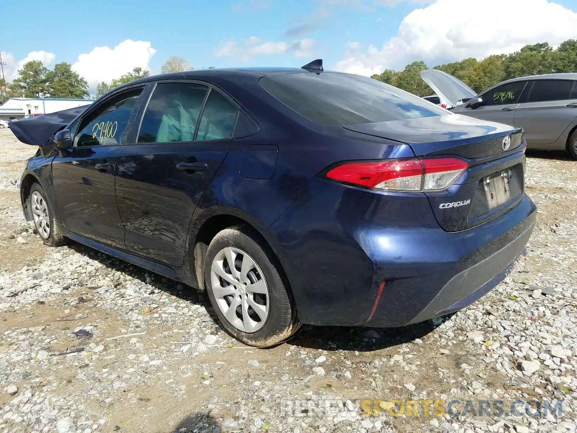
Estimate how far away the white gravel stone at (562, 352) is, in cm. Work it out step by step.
Edge pixels: (550, 349), (571, 354)
Real size ≈ 12.7 cm
Apparent size = √((571 - 550)² + (354 - 349)²) = 22 px
Focal length ≈ 440 px
Depth = focal length × real size / apparent size = 440 × 12.7 / 22 = 254.0 cm
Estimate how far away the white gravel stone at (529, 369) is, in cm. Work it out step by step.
Edge pixels: (520, 366), (540, 366)
Real size ≈ 10.9 cm
Apparent size = 540 - 520 = 20 px
Depth = focal length × real size / apparent size = 440 × 10.9 / 20 = 239.8 cm
